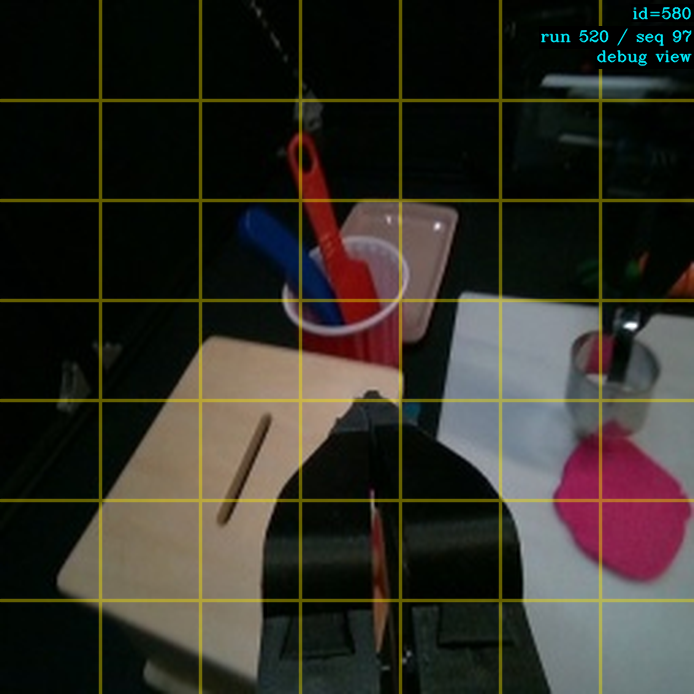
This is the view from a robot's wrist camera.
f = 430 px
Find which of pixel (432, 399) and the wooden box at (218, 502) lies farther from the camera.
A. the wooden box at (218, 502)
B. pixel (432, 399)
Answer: B. pixel (432, 399)
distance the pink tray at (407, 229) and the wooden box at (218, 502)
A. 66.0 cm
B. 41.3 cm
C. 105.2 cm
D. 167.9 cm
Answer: B. 41.3 cm
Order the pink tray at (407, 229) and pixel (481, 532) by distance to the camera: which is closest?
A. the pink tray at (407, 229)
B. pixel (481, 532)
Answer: B. pixel (481, 532)
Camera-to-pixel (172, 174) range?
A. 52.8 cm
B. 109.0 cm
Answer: A. 52.8 cm
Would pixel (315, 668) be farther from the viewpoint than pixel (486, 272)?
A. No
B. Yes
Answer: A. No
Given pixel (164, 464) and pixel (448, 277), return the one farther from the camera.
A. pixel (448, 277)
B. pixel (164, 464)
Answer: A. pixel (448, 277)
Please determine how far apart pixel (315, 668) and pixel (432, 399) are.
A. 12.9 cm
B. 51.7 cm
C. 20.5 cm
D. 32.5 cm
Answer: D. 32.5 cm
